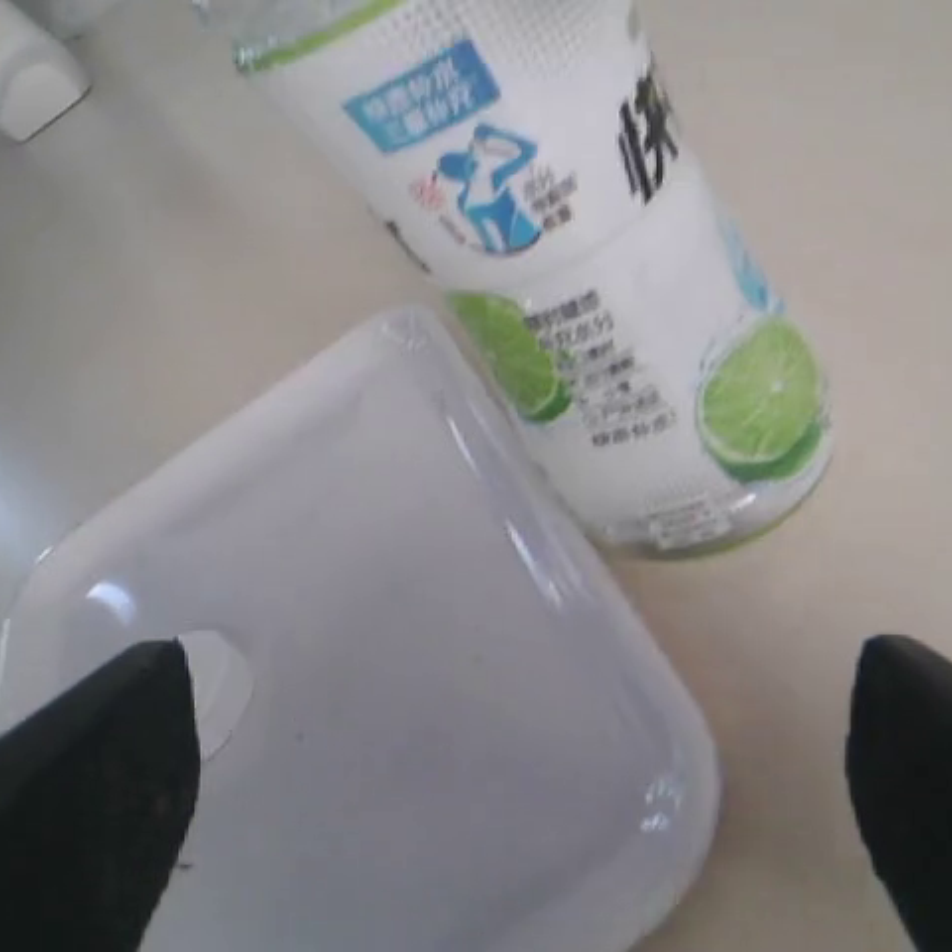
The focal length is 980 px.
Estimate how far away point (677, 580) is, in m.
0.23
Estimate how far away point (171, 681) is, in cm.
10.1
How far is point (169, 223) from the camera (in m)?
0.59
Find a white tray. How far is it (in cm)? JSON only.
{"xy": [467, 764], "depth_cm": 22.4}
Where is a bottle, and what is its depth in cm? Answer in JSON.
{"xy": [506, 129], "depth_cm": 15.3}
